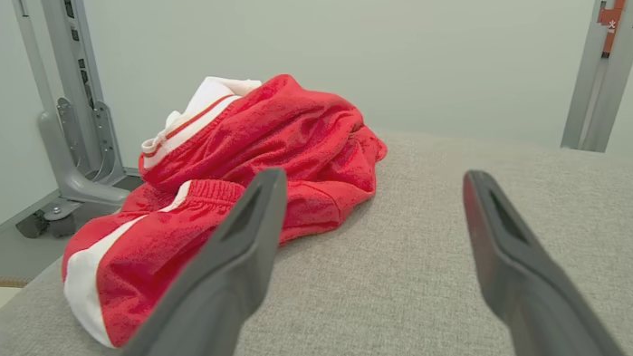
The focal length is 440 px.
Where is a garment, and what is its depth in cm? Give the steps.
Pixel: (249, 127)
Edge pixels: (63, 267), (355, 107)
Apparent size = sqrt((355 - 63)^2 + (267 - 107)^2) = 333 px
Actual size: about 25.0 cm
Distance = focal length * actual size / apparent size = 440 * 25.0 / 333 = 33.0 cm
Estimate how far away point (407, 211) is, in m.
0.374
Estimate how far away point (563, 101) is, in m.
0.800
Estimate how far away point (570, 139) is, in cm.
82.5
